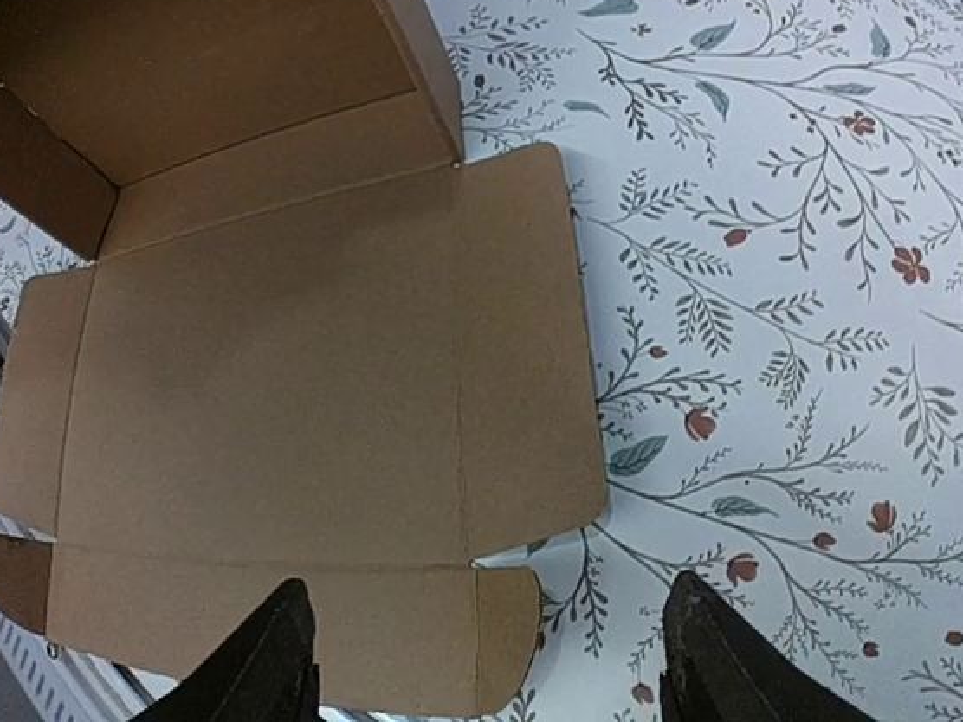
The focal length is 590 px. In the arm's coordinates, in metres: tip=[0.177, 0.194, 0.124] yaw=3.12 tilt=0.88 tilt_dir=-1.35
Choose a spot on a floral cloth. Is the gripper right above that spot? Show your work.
Floral cloth: pixel (776, 80)
Going straight down, the gripper lands at: (577, 573)
Error right in the image ≈ 0.119 m
Error up in the image ≈ 0.212 m
Image right, in the arm's axes = (cos(yaw), sin(yaw)) = (cos(3.12), sin(3.12)) = (-1.000, 0.022)
Image up, in the arm's axes = (-sin(yaw), cos(yaw)) = (-0.022, -1.000)
Move = error right × image right + error up × image up = 0.119 × (-1.000, 0.022) + 0.212 × (-0.022, -1.000) = (-0.124, -0.209) m
Target = tip + move = (0.177, 0.194) + (-0.124, -0.209) = (0.053, -0.015) m
Distance to move = √((-0.124)² + (-0.209)²) = 0.243 m
Lined up (within 0.02 m)? 0.243 ≥ 0.02, so no
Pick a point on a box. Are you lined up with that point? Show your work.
Box: pixel (310, 371)
Going straight down, the gripper lands at: (577, 573)
Error right in the image ≈ -0.113 m
Error up in the image ≈ 0.088 m
Image right, in the arm's axes = (cos(yaw), sin(yaw)) = (cos(3.12), sin(3.12)) = (-1.000, 0.022)
Image up, in the arm's axes = (-sin(yaw), cos(yaw)) = (-0.022, -1.000)
Move = error right × image right + error up × image up = -0.113 × (-1.000, 0.022) + 0.088 × (-0.022, -1.000) = (0.111, -0.090) m
Target = tip + move = (0.177, 0.194) + (0.111, -0.090) = (0.288, 0.104) m
Distance to move = √(0.111² + (-0.090)²) = 0.143 m
Lined up (within 0.02 m)? 0.143 ≥ 0.02, so no
